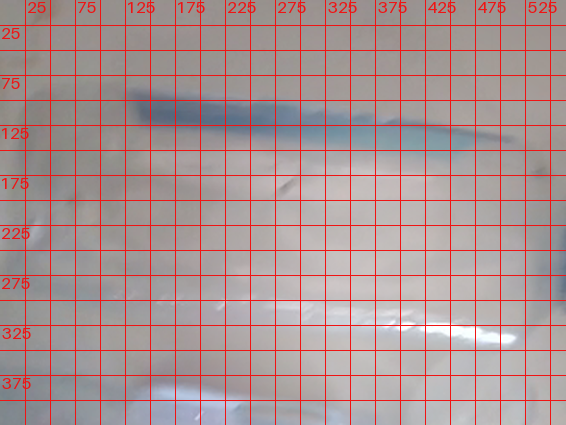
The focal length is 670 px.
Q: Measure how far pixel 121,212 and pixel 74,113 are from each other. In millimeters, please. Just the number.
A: 26
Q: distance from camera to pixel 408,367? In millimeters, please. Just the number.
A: 205
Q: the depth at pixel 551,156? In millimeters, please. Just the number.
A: 206
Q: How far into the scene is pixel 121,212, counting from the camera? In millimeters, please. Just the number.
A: 136
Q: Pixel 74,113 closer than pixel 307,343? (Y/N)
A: Y.
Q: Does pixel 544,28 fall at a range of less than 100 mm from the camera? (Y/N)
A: N.
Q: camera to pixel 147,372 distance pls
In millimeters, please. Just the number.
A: 196
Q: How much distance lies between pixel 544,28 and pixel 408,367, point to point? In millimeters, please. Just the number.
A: 113
